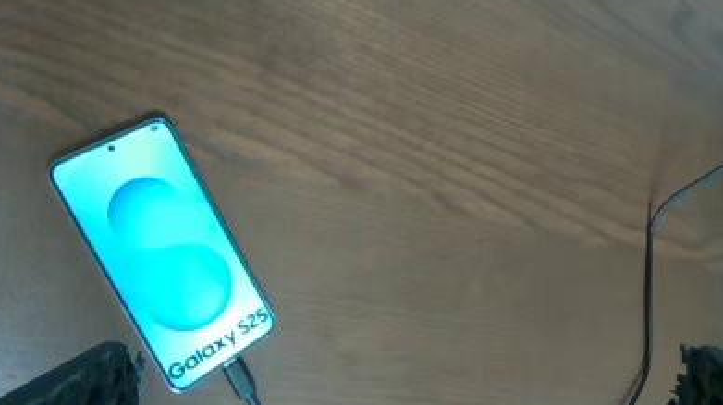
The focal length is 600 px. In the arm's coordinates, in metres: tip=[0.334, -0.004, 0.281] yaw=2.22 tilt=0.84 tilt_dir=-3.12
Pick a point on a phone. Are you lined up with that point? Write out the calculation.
Phone: pixel (128, 184)
Going straight down, the gripper lands at: (121, 307)
Gap right in the picture ~ -0.003 m
Gap up in the picture ~ 0.067 m
Picture right, in the arm's axes = (cos(yaw), sin(yaw)) = (cos(2.22), sin(2.22)) = (-0.605, 0.797)
Picture up, in the arm's axes = (-sin(yaw), cos(yaw)) = (-0.797, -0.605)
Move = gap right * picture right + gap up * picture up = -0.003 * (-0.605, 0.797) + 0.067 * (-0.797, -0.605) = (-0.052, -0.043) m
Goal = tip + move = (0.334, -0.004) + (-0.052, -0.043) = (0.282, -0.047) m
Length of the move = sqrt((-0.052)**2 + (-0.043)**2) = 0.067 m
Lined up (within 0.02 m)? 0.067 >= 0.02, so no
